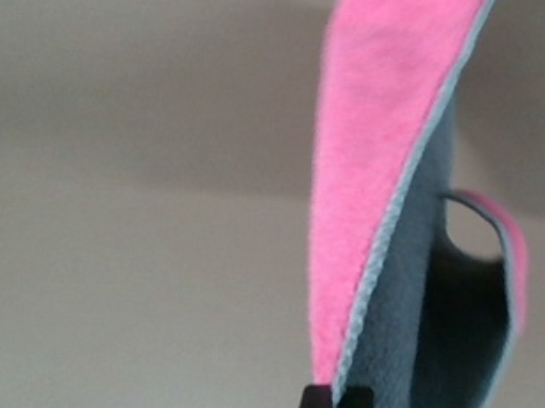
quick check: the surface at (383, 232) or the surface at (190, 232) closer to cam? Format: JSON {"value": "surface at (383, 232)"}
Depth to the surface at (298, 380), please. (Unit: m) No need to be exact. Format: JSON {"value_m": 0.57}
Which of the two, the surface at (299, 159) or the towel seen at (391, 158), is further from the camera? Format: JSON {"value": "surface at (299, 159)"}
